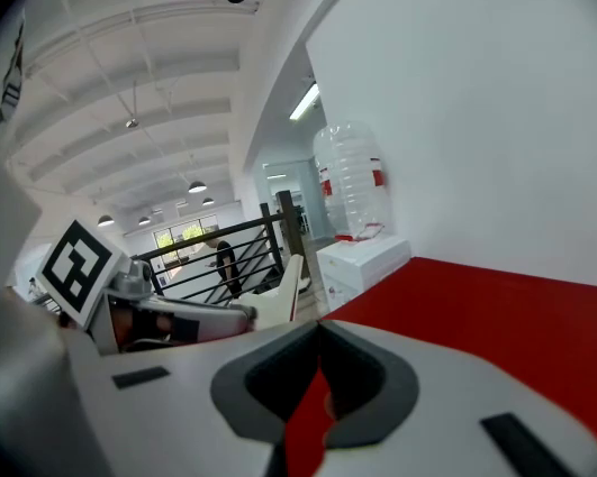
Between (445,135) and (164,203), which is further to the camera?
(164,203)

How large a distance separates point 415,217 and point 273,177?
15.954 ft

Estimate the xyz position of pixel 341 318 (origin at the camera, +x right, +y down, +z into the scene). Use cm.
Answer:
(10.9, 21.1, 41.0)

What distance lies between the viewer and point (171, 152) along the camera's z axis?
4004 millimetres

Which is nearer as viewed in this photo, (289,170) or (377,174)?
(377,174)

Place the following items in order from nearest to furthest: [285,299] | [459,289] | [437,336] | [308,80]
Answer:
[285,299] → [437,336] → [459,289] → [308,80]

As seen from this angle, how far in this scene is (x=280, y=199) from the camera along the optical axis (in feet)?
6.778

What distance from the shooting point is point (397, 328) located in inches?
12.27

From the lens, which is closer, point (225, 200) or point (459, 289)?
point (459, 289)

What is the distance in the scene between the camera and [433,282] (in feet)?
1.337

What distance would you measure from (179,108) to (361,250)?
15.856ft

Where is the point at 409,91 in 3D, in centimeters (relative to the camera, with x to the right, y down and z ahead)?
(36.6, -50.8, 38.8)

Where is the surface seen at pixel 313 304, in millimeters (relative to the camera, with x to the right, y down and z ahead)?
(159, 763, 1857)

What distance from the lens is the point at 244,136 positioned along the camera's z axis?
2640 millimetres

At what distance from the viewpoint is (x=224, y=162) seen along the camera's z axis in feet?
17.150

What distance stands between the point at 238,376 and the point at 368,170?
0.606 m

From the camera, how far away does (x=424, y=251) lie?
1.793 ft

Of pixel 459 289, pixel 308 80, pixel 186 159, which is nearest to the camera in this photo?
pixel 459 289

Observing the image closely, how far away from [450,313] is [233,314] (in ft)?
1.436

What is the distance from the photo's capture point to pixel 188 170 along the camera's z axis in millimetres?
4944

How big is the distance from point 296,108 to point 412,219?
3.433 metres

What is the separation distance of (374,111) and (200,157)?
6.048 meters

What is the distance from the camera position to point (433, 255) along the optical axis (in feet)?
1.686
